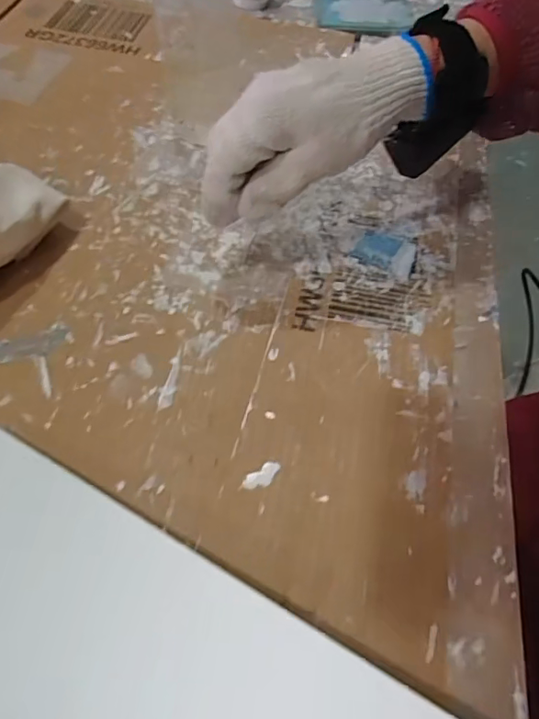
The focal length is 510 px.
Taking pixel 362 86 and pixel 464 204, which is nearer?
pixel 362 86

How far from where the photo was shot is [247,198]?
28.9 cm

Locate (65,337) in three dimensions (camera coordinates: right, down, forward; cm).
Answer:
(-12.7, -1.9, 33.6)

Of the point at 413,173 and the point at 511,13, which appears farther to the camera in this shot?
the point at 413,173

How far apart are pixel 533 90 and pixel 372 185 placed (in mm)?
151

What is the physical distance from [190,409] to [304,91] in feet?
0.627

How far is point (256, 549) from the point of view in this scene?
280 millimetres

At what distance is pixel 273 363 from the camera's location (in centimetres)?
32.8

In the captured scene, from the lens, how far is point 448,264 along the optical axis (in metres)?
0.362

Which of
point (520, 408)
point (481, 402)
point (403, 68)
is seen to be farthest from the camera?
point (520, 408)

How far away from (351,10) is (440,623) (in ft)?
1.948

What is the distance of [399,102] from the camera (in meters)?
0.257

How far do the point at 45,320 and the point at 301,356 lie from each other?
0.550ft

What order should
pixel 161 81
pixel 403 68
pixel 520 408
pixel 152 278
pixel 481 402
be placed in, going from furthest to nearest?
1. pixel 161 81
2. pixel 520 408
3. pixel 152 278
4. pixel 481 402
5. pixel 403 68

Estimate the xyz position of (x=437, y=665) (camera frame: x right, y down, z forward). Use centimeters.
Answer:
(7.9, 13.5, 25.8)

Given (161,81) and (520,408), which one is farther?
(161,81)

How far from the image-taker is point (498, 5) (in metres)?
0.255

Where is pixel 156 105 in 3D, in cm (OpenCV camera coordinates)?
(-10.5, -24.1, 45.3)

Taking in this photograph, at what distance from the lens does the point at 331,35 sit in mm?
505

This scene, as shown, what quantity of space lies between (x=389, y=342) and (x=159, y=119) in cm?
29.4

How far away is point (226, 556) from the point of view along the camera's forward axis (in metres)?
0.279

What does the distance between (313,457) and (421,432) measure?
65 mm

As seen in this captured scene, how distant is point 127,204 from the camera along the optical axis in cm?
39.2
